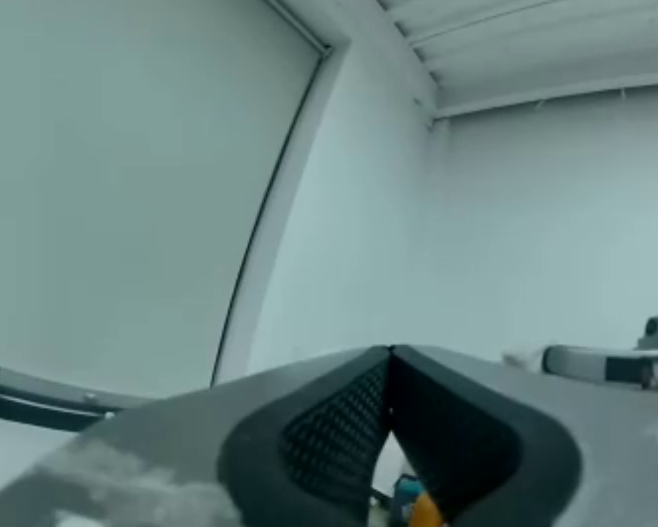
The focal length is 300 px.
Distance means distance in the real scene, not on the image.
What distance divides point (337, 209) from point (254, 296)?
56.8 centimetres

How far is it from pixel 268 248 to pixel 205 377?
62.9 centimetres

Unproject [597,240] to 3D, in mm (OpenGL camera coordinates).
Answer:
(1419, 45, -1229)

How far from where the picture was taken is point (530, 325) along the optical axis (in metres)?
1.43

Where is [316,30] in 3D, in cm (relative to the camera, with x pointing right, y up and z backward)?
(-11.7, 130.3, -137.2)

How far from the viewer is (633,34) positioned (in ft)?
2.72

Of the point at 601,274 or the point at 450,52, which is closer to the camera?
the point at 601,274

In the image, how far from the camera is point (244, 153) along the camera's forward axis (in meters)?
1.30

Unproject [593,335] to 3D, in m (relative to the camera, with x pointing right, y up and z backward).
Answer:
(1.293, -0.445, -1.190)

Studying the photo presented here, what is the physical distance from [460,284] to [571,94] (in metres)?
1.43

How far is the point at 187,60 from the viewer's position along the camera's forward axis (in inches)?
40.63

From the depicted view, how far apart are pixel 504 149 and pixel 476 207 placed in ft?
1.49

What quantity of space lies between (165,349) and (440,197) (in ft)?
5.93

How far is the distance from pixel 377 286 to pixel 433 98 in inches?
55.56

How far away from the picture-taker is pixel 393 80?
1667 mm

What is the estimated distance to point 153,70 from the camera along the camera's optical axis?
95.6 cm

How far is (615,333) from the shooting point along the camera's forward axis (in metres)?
1.11

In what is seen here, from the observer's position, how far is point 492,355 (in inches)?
60.43

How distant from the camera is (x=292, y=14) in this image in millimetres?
1273

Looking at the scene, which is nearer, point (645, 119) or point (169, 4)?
point (169, 4)

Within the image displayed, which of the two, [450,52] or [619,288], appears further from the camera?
[450,52]
